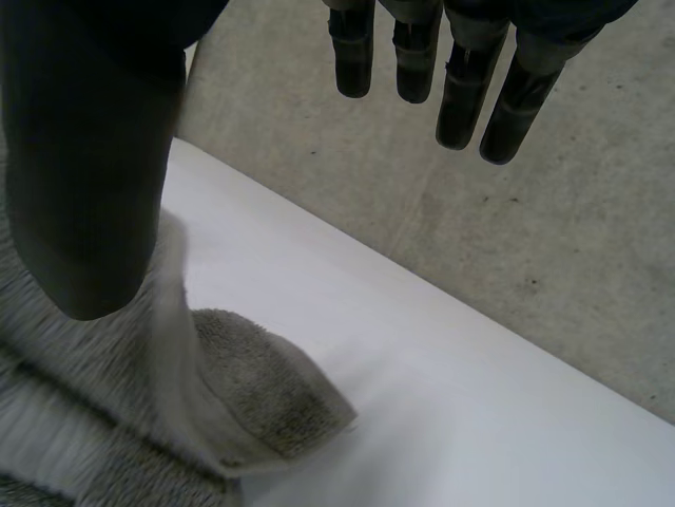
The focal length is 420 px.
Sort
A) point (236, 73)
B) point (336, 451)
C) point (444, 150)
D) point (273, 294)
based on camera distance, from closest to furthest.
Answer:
point (336, 451), point (273, 294), point (444, 150), point (236, 73)

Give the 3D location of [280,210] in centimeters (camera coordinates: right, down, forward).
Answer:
(-9.1, -6.7, 70.8)

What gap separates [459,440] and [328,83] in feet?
1.949

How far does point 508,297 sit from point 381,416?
0.329 metres

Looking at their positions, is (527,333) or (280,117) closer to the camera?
(527,333)

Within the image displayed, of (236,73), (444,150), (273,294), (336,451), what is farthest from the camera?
(236,73)

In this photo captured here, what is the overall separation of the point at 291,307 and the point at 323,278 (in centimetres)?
9.8

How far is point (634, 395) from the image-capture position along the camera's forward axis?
52.9cm

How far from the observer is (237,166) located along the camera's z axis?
84.1cm

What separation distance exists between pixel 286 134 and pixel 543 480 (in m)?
0.649

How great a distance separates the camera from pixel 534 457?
379 millimetres

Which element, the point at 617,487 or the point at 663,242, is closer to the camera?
the point at 617,487

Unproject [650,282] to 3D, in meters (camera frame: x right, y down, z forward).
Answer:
(0.394, 0.040, 0.512)

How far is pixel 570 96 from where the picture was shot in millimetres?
541

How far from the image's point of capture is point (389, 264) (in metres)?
0.665

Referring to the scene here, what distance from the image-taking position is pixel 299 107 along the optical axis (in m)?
0.758

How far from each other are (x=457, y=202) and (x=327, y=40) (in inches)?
14.31

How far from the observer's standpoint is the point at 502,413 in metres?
0.419

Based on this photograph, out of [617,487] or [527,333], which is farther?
[527,333]

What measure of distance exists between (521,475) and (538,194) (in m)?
0.365

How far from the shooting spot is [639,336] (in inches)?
20.55

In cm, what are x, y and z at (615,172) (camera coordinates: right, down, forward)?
(35.7, -9.8, 52.2)

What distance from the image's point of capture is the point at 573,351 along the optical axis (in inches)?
22.08
